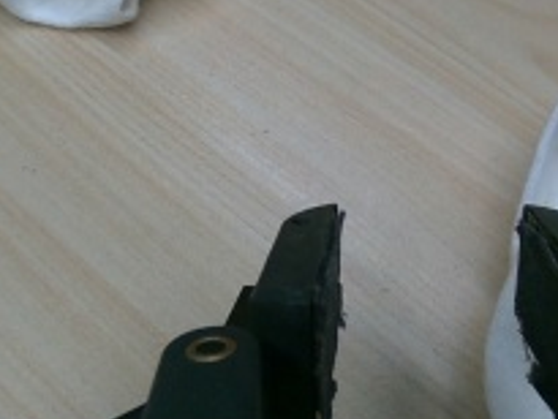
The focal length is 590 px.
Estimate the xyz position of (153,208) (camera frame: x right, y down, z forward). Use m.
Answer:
(-0.030, 0.000, 0.152)

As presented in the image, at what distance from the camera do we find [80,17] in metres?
0.183

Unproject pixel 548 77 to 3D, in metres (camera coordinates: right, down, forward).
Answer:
(0.083, -0.041, 0.172)

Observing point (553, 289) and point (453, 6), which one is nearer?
point (553, 289)

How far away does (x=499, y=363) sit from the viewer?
0.114 metres

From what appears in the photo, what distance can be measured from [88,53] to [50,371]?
0.092 metres

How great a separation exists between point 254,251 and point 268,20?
7.9 cm

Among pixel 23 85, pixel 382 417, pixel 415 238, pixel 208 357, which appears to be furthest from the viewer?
pixel 23 85

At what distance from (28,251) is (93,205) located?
0.058 feet

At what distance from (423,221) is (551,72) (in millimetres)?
70

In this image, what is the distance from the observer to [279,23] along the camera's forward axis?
0.185m

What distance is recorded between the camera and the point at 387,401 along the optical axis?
0.412 ft

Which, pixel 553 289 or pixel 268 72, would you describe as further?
pixel 268 72

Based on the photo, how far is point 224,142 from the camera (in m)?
0.162

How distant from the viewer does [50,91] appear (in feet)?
0.566

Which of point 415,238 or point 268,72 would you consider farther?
point 268,72

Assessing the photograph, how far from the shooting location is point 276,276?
0.078m

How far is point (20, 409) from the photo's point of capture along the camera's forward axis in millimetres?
129

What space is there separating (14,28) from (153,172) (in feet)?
0.218

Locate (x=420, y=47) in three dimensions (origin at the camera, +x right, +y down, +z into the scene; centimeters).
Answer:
(4.4, -5.0, 17.9)

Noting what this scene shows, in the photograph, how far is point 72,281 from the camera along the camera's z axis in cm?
14.3

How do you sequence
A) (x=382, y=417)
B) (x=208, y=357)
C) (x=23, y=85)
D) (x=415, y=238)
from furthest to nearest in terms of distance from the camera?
(x=23, y=85), (x=415, y=238), (x=382, y=417), (x=208, y=357)

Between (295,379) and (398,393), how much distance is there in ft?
0.199
